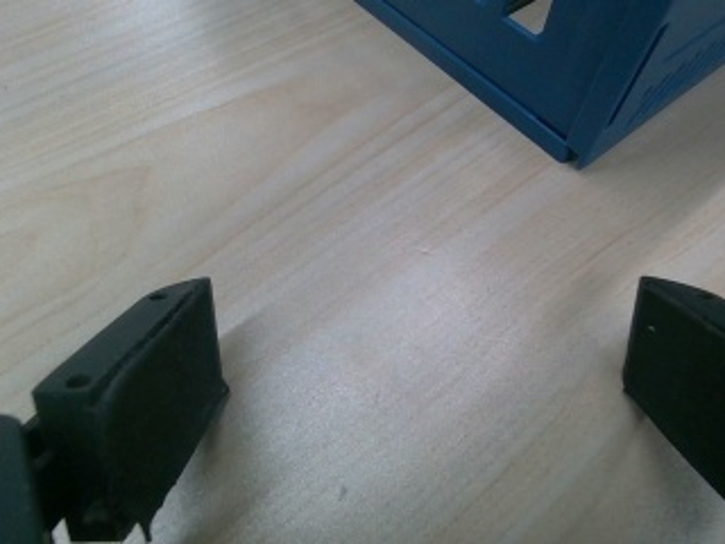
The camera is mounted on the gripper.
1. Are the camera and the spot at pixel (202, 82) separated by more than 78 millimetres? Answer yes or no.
yes
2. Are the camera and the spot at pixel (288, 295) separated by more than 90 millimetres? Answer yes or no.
yes
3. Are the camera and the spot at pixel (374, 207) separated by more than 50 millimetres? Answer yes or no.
yes
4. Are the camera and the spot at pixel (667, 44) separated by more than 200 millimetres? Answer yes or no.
no
